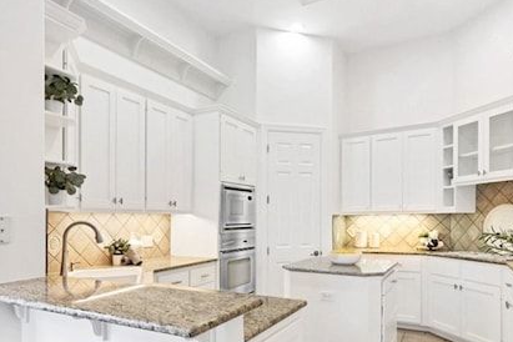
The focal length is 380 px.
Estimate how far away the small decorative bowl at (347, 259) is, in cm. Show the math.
Edge pixels: (330, 257), (361, 257)
Real size ≈ 25.0 cm
Size in the image = 361 - 330 = 31 px
Depth = focal length × real size / size in the image = 380 × 25.0 / 31 = 306.5 cm
